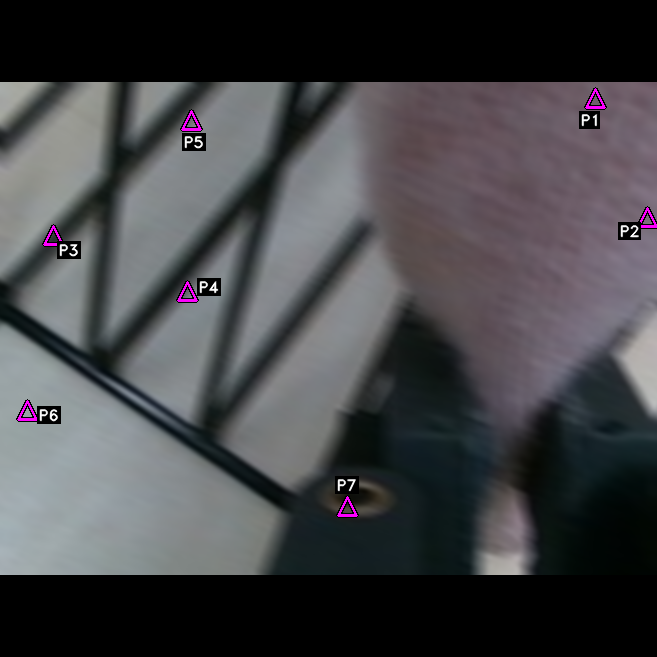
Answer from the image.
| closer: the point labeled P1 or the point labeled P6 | the point labeled P1 |
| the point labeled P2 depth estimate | 7.0 centimeters |
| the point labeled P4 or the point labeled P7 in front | the point labeled P7 |
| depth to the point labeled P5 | 23.5 centimeters |
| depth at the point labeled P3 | 21.9 centimeters |
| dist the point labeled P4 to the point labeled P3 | 3.7 centimeters |
